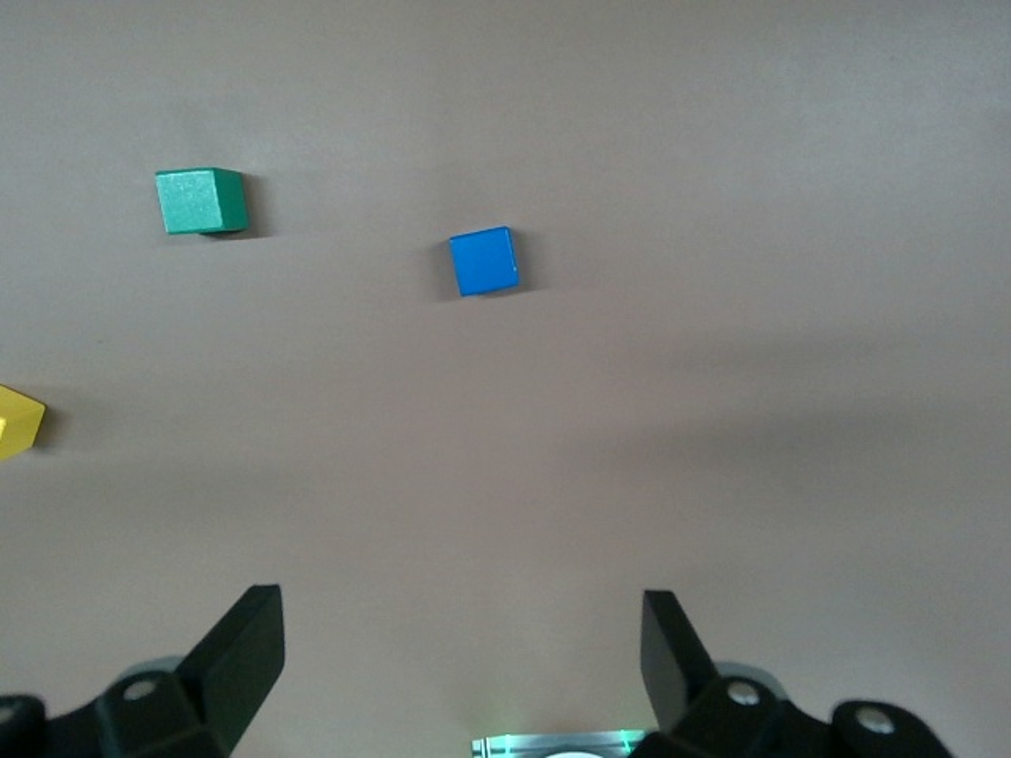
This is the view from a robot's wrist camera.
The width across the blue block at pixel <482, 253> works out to two inches.
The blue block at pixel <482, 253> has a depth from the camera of nineteen inches.
